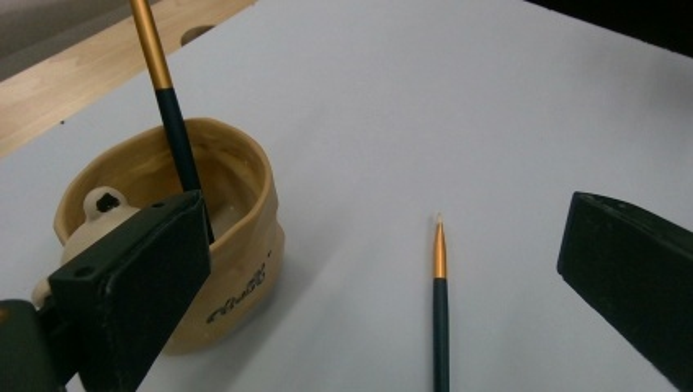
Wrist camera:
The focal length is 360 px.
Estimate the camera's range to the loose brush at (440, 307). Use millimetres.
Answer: 189 millimetres from the camera.
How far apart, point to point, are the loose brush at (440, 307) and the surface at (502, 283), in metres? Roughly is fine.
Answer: Somewhere around 0.05 metres.
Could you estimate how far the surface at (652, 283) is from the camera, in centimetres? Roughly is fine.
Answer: Somewhere near 7 centimetres.
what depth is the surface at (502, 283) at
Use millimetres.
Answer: Maybe 207 millimetres.
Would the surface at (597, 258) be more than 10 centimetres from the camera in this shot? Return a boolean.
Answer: false
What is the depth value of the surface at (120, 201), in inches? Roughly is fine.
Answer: That's 4 inches.
